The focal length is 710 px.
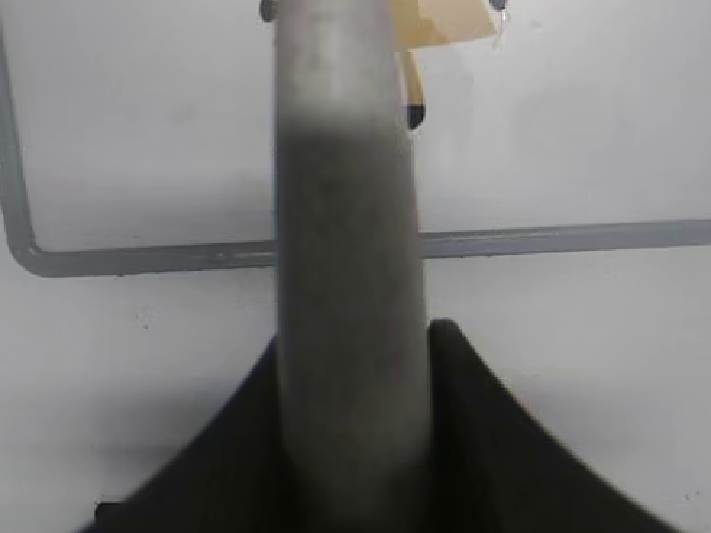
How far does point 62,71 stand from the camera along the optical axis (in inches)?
7.90

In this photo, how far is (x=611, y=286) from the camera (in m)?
0.216

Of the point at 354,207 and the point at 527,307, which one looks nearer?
the point at 354,207

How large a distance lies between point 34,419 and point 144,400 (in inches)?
1.43

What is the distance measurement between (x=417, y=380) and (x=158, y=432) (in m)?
0.170

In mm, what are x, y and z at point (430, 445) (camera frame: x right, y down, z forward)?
(9, 22, 90)

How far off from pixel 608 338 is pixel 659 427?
0.035 meters

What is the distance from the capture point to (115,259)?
215mm

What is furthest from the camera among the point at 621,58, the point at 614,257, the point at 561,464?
the point at 614,257

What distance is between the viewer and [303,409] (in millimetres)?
84

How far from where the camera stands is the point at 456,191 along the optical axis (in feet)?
0.672

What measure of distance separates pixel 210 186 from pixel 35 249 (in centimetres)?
5.6

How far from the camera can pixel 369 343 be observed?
8.2 cm

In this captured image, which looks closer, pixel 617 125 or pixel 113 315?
pixel 617 125

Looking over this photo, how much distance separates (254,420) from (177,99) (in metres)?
0.136

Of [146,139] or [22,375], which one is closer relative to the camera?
[146,139]

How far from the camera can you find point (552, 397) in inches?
8.93

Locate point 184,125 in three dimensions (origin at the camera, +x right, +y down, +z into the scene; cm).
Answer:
(-4.9, -4.0, 20.3)

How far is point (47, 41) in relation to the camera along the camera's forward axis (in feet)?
0.652

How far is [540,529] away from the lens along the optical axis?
0.066 metres

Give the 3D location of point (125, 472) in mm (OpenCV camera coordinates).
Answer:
(-75, 67, 240)

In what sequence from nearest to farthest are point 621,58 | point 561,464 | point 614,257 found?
point 561,464
point 621,58
point 614,257
